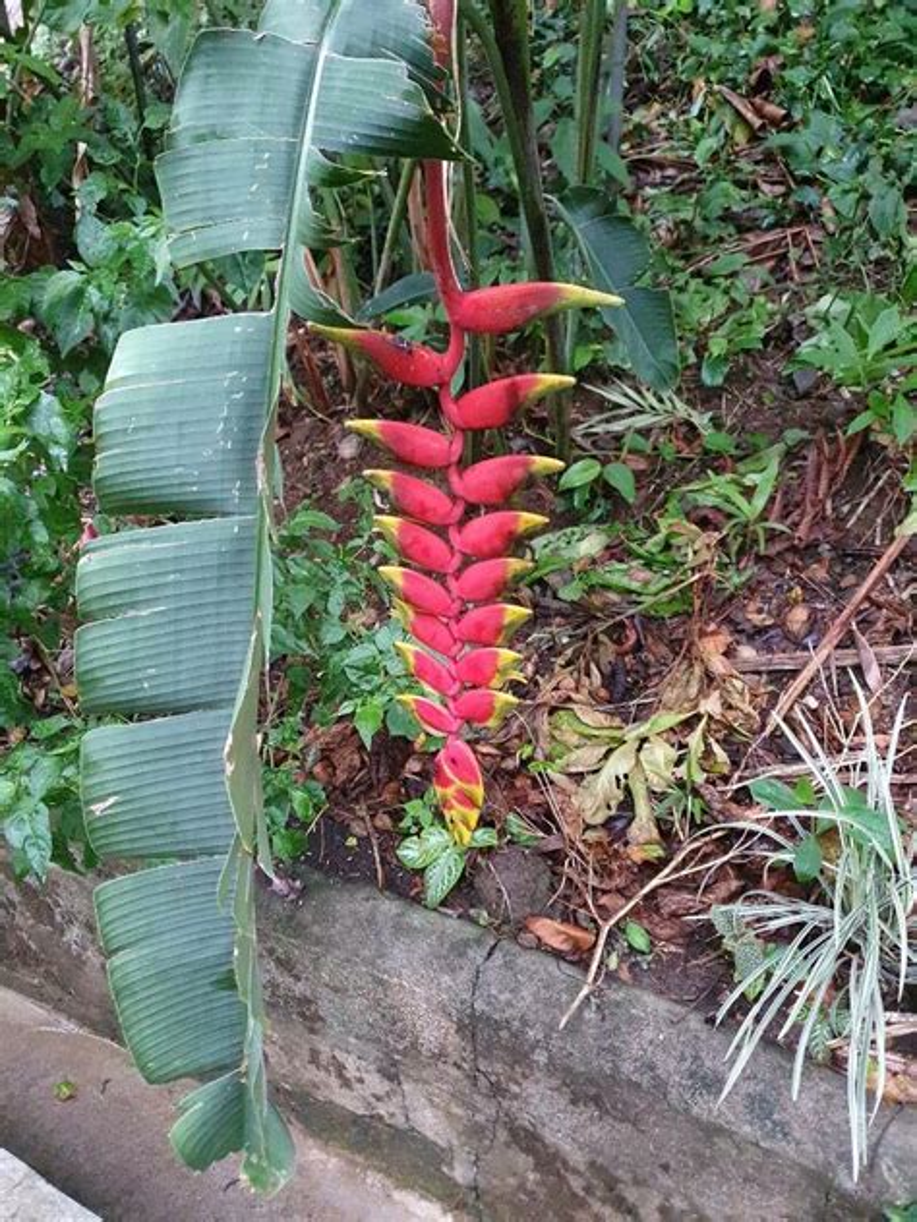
1. Camera-to-dry stick located at <629, 909> range?
5.9 feet
2. What depth does the camera see the heliconia rostrata flower at?
4.7 feet
3. Does the camera see the point at <10, 1010> from a shorter distance than the weed located at <830, 921>? Write 1 for yes and 0 for no.
0
4. Which is further into the scene, the point at <157, 424> or the point at <776, 523>?
the point at <776, 523>
5. Camera-to-point at <770, 668> range?
6.3 feet
